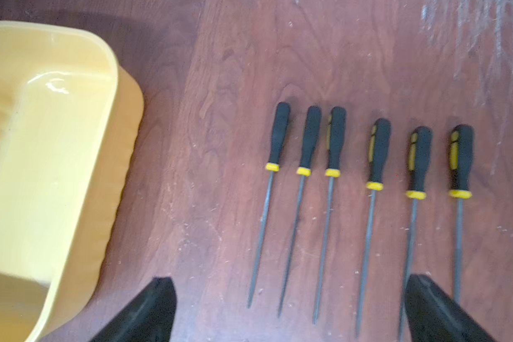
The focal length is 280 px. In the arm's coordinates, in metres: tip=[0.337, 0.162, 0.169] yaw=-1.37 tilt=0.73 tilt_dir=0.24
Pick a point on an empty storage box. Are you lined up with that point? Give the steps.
Empty storage box: at (126, 149)
Where the gripper would land, going straight down: (298, 245)
Error right in the picture ~ -0.154 m
Error up in the picture ~ 0.076 m
Picture right, in the arm's axes = (cos(yaw), sin(yaw)) = (cos(-1.37), sin(-1.37)) = (0.199, -0.980)
Picture up, in the arm's axes = (-sin(yaw), cos(yaw)) = (0.980, 0.199)
Move = error right * picture right + error up * picture up = -0.154 * (0.199, -0.980) + 0.076 * (0.980, 0.199) = (0.044, 0.166) m
New position = tip + move = (0.337, 0.162) + (0.044, 0.166) = (0.381, 0.328) m
Length of the move = sqrt(0.044**2 + 0.166**2) = 0.172 m
Lined up (within 0.02 m)? 0.172 >= 0.02, so no
